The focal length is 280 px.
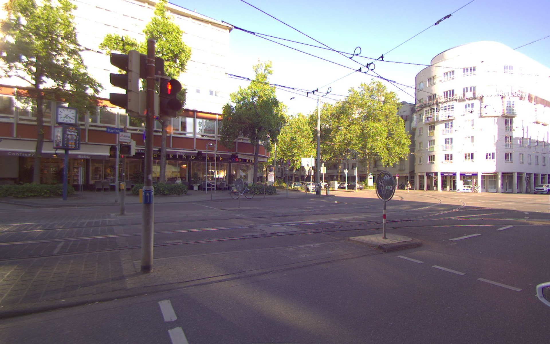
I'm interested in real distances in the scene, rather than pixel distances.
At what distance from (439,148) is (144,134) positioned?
57.4 metres

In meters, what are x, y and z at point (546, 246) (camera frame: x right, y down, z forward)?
(5.90, 1.53, 6.17)

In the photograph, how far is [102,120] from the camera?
2451 cm

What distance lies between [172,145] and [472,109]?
49273 mm

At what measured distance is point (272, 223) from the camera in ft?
28.8

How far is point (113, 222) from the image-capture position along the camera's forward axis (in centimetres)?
868

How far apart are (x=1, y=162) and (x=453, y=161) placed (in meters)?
59.9

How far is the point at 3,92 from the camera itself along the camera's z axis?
21.1m

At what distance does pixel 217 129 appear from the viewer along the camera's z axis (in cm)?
2968

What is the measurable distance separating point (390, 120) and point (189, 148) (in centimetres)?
4480

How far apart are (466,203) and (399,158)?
4709 centimetres

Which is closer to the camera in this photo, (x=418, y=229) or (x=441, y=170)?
(x=418, y=229)

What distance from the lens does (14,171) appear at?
75.2 feet

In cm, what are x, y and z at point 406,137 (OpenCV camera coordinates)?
(2512, -674, 5461)

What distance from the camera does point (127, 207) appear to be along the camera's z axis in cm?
1428

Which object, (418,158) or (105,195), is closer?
(105,195)

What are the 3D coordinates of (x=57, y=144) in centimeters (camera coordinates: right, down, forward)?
(-1309, -171, 1679)

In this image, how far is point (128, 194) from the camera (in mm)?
22014

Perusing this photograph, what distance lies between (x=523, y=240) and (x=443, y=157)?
5358 cm

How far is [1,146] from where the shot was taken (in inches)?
787

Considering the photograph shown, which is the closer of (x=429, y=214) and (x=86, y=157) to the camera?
(x=429, y=214)

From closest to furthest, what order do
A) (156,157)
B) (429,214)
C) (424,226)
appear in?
(424,226) < (429,214) < (156,157)

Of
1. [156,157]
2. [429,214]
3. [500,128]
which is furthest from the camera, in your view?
[500,128]
